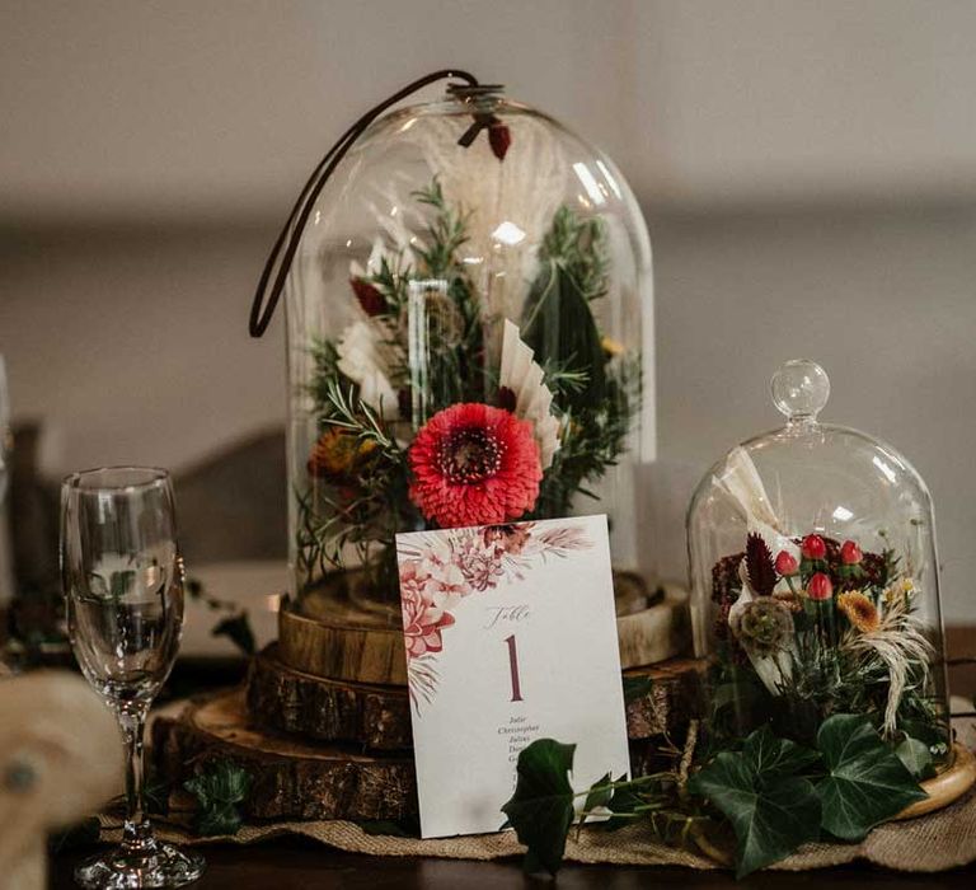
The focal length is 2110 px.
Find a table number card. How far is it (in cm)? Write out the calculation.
Location: (508, 661)
Endpoints: (481, 832), (529, 524)
Span in pixels = sqrt((529 - 481)^2 + (832 - 524)^2) = 312 px
Actual span: about 16.1 cm
Depth = focal length * actual span / span in pixels = 2110 * 16.1 / 312 = 108.9 cm
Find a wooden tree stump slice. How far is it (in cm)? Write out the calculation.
Location: (392, 702)
Endpoints: (250, 706), (697, 702)
Span in pixels = sqrt((697 - 250)^2 + (706 - 702)^2) = 447 px
Actual span: about 23.7 cm
Depth = focal length * actual span / span in pixels = 2110 * 23.7 / 447 = 111.9 cm
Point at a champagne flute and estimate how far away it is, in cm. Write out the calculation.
Location: (126, 638)
Endpoints: (115, 467), (141, 886)
Span in pixels = sqrt((141 - 115)^2 + (886 - 467)^2) = 420 px
Actual span: about 20.3 cm
Depth = focal length * actual span / span in pixels = 2110 * 20.3 / 420 = 102.0 cm
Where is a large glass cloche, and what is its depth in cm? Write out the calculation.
Location: (464, 341)
Endpoints: (395, 619), (521, 104)
Span in pixels = sqrt((521 - 395)^2 + (619 - 104)^2) = 530 px
Actual span: about 29.7 cm
Depth = focal length * actual span / span in pixels = 2110 * 29.7 / 530 = 118.2 cm
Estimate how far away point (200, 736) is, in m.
1.147
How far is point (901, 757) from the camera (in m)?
1.059
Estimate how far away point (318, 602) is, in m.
1.196
